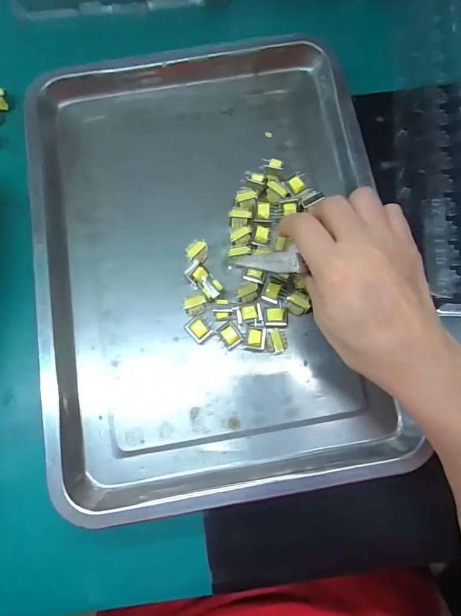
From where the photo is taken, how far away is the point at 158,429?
0.285 m

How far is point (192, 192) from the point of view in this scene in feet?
1.124

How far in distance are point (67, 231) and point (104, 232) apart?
30 millimetres

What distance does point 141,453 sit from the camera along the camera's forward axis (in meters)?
0.281

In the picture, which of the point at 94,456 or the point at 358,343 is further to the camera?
the point at 94,456

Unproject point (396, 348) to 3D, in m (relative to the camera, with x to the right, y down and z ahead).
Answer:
(0.097, 0.024, 0.210)

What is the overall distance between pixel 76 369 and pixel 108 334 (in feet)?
0.122

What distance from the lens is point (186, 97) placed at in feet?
1.110

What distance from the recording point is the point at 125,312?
0.305 meters

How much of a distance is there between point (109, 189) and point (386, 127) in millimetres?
269

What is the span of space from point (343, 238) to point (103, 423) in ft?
0.741

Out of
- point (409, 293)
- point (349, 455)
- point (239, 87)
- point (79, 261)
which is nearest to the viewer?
point (409, 293)

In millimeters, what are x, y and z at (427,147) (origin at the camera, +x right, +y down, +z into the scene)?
(177, -143, 321)

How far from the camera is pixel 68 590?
268mm

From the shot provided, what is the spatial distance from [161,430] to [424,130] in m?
0.351

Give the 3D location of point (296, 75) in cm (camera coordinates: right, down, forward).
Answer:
(6.4, -22.4, 34.7)

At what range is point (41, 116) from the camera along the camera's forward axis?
1.053 ft

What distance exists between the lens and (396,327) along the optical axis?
0.687ft

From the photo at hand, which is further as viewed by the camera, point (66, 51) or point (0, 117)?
point (66, 51)

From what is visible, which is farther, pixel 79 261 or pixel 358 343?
pixel 79 261

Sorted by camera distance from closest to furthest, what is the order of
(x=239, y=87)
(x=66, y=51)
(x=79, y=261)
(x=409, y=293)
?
1. (x=409, y=293)
2. (x=79, y=261)
3. (x=239, y=87)
4. (x=66, y=51)

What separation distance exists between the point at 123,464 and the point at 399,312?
8.98 inches

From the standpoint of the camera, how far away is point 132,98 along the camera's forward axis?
0.337 m
